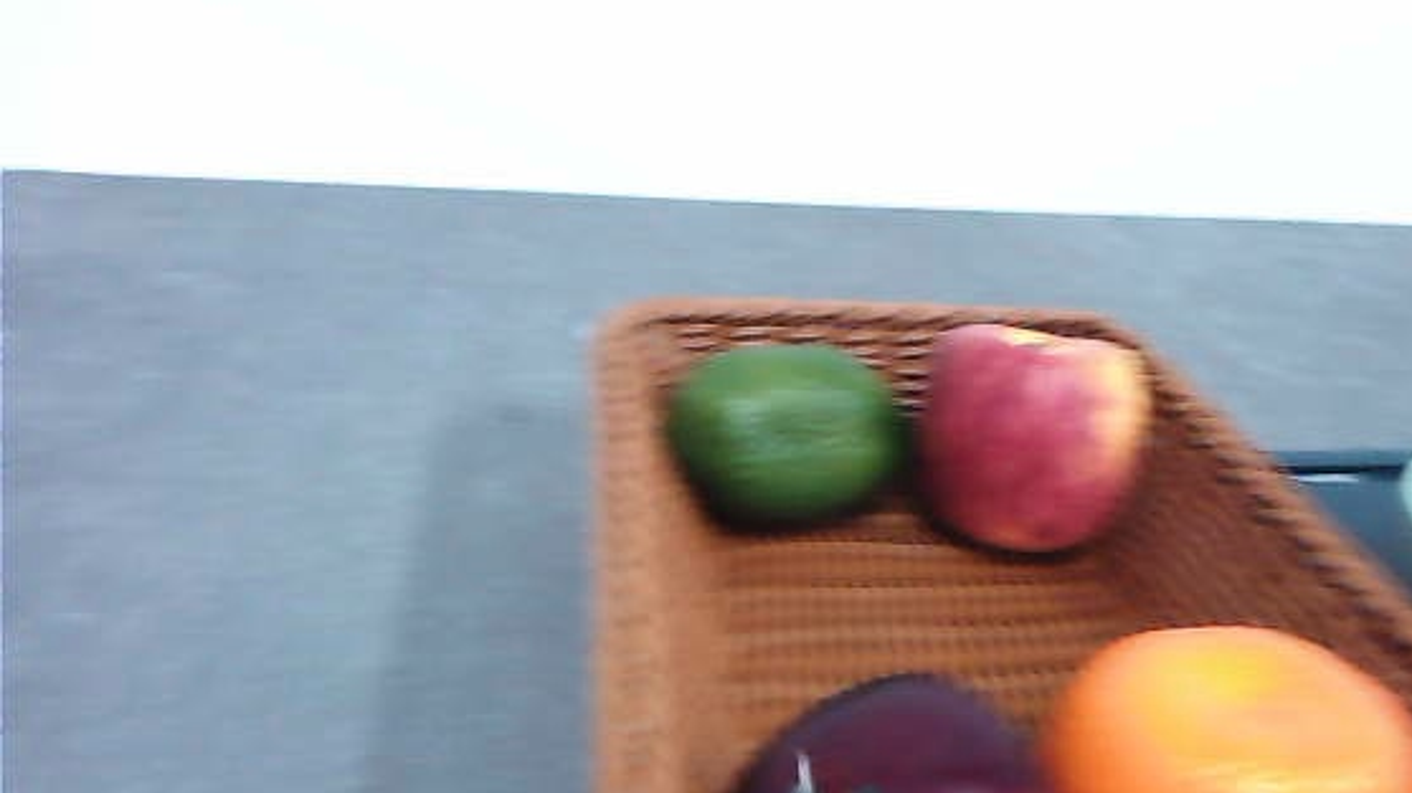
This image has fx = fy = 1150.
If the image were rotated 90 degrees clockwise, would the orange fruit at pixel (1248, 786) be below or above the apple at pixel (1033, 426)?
below
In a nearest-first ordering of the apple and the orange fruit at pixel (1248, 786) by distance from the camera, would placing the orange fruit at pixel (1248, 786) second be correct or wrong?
wrong
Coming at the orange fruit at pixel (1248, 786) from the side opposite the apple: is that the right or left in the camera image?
right
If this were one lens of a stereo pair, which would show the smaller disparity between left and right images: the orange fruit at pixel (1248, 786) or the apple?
the apple
